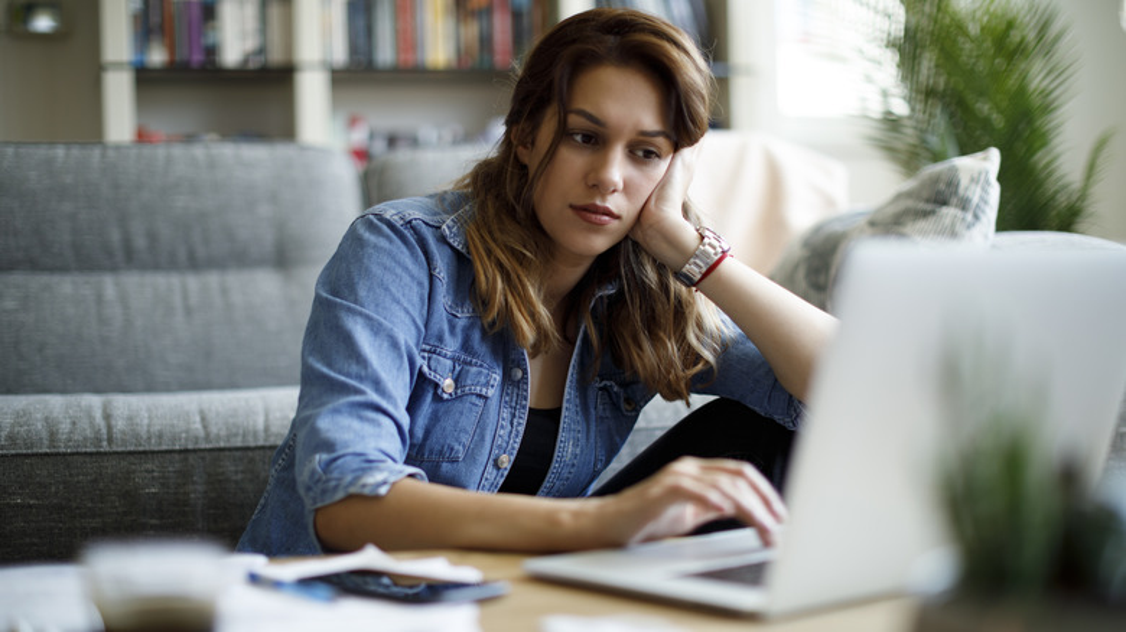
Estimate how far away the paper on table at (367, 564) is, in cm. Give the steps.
Edges: (251, 569), (481, 572)
Physical size ≈ 14.9 cm
Size in the image = √((481 − 251)² + (572 − 569)²) = 230 px
Focal length ≈ 1090 px
Distance = focal length × physical size / size in the image = 1090 × 14.9 / 230 = 70.6 cm
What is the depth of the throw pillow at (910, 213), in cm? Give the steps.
Edges: (772, 279), (1000, 184)
Physical size ≈ 36.1 cm
Size in the image = √((1000 − 772)² + (279 − 184)²) = 247 px
Distance = focal length × physical size / size in the image = 1090 × 36.1 / 247 = 159.3 cm
